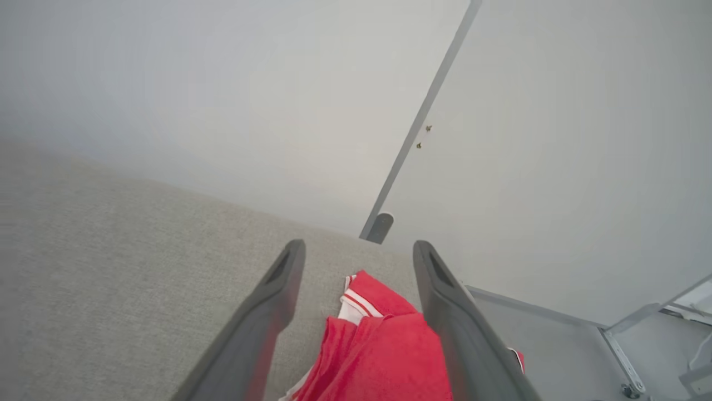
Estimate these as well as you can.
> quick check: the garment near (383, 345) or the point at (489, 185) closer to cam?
the garment near (383, 345)
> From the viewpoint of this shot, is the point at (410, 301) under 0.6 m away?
yes
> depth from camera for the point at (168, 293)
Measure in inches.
9.5 in
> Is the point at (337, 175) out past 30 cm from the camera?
yes
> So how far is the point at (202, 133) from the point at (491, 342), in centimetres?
54.5 cm
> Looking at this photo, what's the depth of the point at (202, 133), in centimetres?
48.8 cm
